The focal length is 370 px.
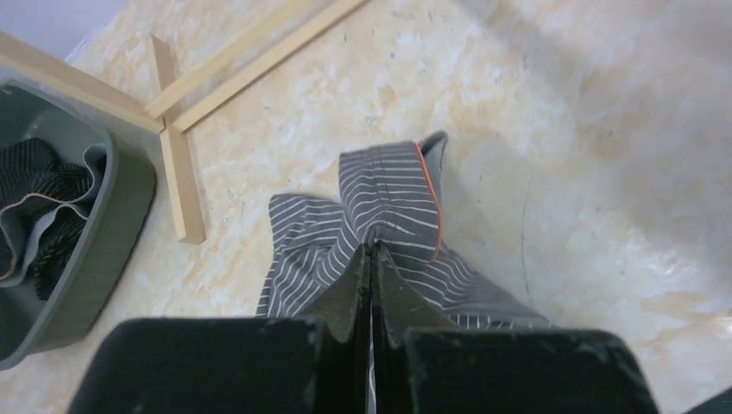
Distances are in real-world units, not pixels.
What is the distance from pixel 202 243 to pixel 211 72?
163 mm

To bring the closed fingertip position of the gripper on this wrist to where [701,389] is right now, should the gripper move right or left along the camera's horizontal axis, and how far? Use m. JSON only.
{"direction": "right", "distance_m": 0.027}

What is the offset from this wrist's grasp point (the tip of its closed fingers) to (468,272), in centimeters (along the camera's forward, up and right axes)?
(9.0, -2.3, 6.2)

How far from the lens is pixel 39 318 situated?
326 mm

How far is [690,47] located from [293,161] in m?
0.294

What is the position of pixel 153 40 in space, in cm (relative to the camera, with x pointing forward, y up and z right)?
(43.7, 19.8, -25.9)

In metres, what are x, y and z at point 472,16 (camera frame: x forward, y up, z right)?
(0.296, 0.152, 0.080)

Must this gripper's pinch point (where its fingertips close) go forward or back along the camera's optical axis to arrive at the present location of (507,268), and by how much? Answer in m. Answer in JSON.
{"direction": "forward", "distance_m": 0.094}

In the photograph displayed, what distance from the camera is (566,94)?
253mm

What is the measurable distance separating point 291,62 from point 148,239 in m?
0.237

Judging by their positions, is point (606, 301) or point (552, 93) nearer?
point (606, 301)

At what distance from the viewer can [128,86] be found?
1.553 feet

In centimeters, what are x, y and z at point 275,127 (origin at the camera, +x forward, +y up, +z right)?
(35.3, 7.6, -9.1)

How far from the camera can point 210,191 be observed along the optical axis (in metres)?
0.370

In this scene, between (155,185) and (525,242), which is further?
(155,185)

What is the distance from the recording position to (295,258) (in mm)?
287

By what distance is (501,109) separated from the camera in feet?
0.882

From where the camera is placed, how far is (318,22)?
0.348 m

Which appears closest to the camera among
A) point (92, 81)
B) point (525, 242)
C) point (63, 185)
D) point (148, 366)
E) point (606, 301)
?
point (148, 366)

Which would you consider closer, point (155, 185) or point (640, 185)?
point (640, 185)

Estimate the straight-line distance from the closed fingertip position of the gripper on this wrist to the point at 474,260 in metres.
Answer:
0.126

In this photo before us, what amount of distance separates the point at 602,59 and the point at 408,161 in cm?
15.8

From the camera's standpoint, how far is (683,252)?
0.208 metres

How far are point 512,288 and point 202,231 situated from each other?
0.281m

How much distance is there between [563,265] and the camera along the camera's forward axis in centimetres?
23.0

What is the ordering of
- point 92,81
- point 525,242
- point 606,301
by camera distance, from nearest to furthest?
1. point 606,301
2. point 525,242
3. point 92,81

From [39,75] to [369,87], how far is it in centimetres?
25.9
